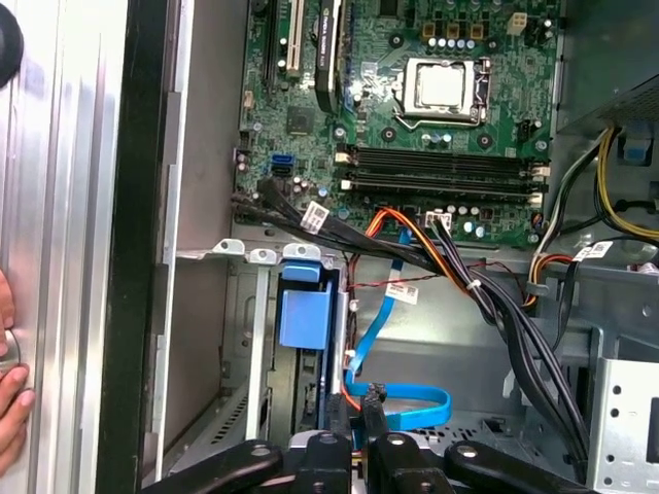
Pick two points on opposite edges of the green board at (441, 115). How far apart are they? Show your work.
Actual size: about 23.9 cm
Edges: (244, 100), (550, 124)
Apparent size = sqrt((550 - 244)^2 + (124 - 100)^2) = 307 px
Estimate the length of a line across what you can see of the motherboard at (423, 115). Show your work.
Actual size: about 24.2 cm
Edges: (242, 101), (551, 125)
Apparent size = sqrt((551 - 242)^2 + (125 - 101)^2) = 310 px
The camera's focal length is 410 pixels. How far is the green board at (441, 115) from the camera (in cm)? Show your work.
Distance = focal length * actual size / apparent size = 410 * 23.9 / 307 = 31.9 cm
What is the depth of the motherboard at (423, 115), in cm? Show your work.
Distance = focal length * actual size / apparent size = 410 * 24.2 / 310 = 32.0 cm
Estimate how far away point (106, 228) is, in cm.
35.9
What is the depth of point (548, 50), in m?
0.312
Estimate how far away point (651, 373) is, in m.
0.172
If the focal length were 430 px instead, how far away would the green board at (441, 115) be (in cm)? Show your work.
Distance = focal length * actual size / apparent size = 430 * 23.9 / 307 = 33.5 cm
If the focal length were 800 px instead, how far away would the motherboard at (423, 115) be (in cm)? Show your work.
Distance = focal length * actual size / apparent size = 800 * 24.2 / 310 = 62.5 cm
